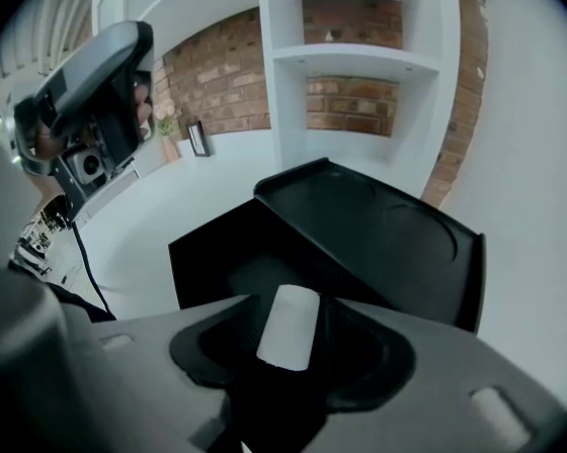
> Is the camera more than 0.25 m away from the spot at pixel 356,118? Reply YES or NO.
YES.
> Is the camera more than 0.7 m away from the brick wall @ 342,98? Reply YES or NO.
NO.
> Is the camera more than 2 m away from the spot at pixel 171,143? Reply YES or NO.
NO.
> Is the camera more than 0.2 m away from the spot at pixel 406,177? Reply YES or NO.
YES.
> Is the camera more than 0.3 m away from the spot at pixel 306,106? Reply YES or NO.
YES.
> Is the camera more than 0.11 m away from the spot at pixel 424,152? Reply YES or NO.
YES.
